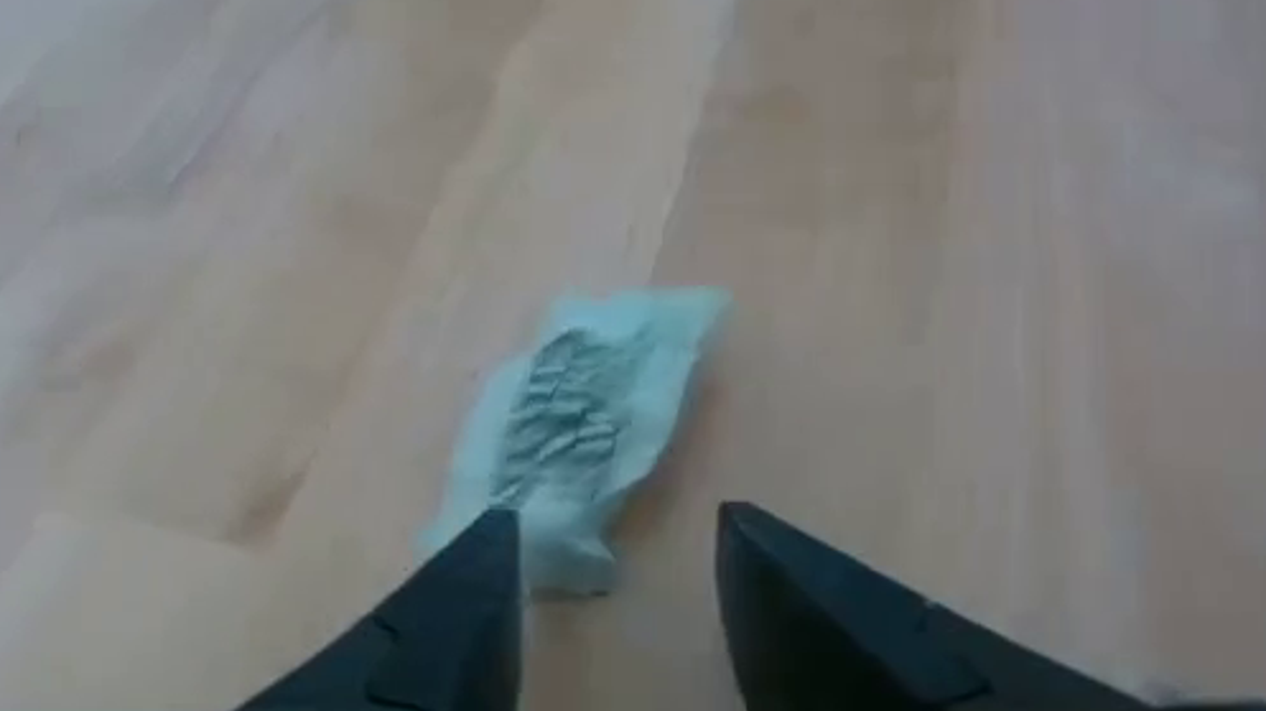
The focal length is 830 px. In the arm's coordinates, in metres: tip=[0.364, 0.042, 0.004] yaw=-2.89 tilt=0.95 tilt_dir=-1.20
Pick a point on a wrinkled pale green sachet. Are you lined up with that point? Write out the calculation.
Wrinkled pale green sachet: pixel (584, 419)
Where the gripper would land if lowered straight down: (618, 556)
Error right in the picture: about -0.003 m
Error up in the picture: about 0.019 m
Picture right, in the arm's axes = (cos(yaw), sin(yaw)) = (cos(-2.89), sin(-2.89)) = (-0.969, -0.249)
Picture up, in the arm's axes = (-sin(yaw), cos(yaw)) = (0.249, -0.969)
Move = error right * picture right + error up * picture up = -0.003 * (-0.969, -0.249) + 0.019 * (0.249, -0.969) = (0.008, -0.018) m
Goal = tip + move = (0.364, 0.042) + (0.008, -0.018) = (0.372, 0.024) m
Distance to move = sqrt(0.008^2 + (-0.018)^2) = 0.01970 m
Lined up (within 0.02 m)? 0.01970 < 0.02, so yes
